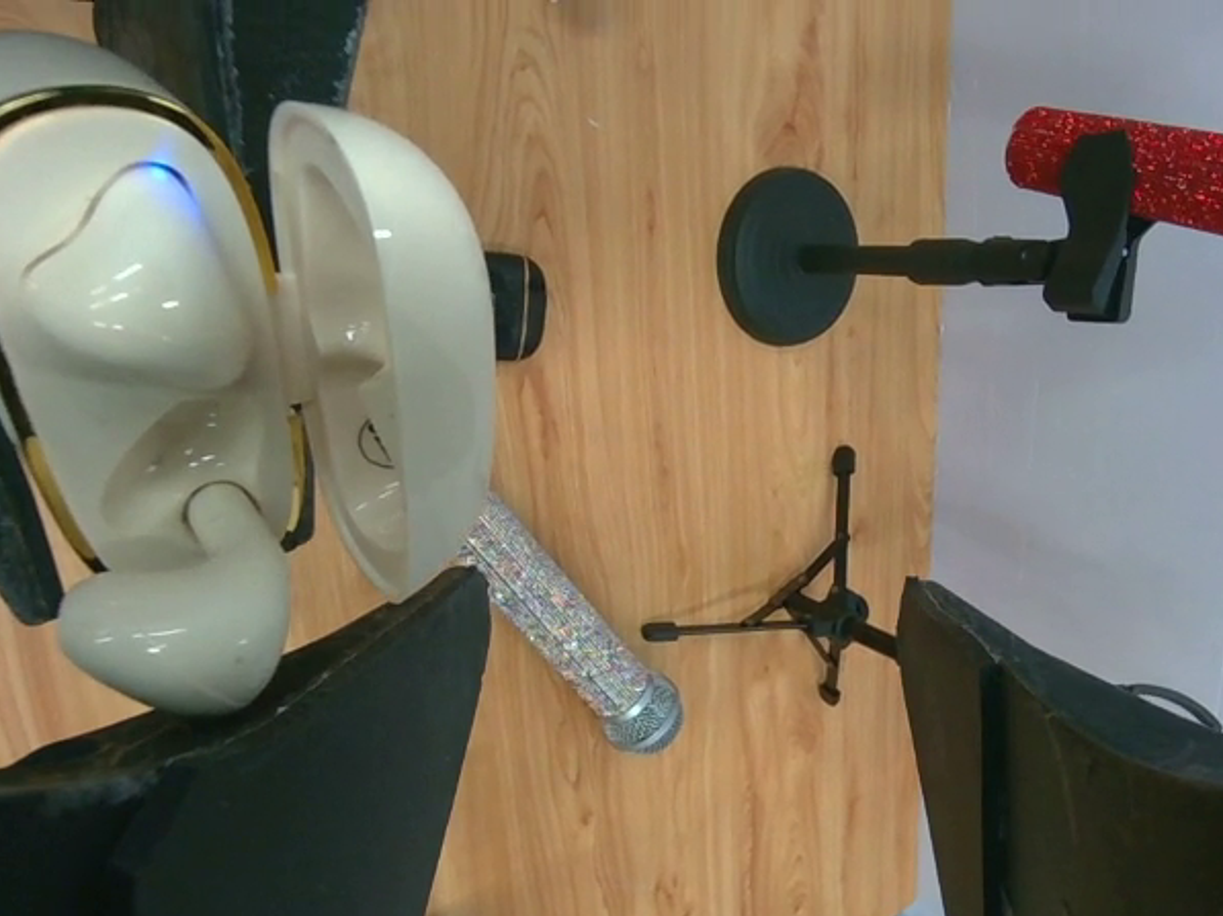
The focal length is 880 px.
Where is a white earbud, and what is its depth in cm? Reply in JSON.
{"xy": [175, 634], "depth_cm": 7.7}
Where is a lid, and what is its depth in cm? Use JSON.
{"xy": [386, 292], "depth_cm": 7.4}
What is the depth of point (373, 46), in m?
0.39
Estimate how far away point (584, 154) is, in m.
0.47
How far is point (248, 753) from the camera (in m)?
0.08
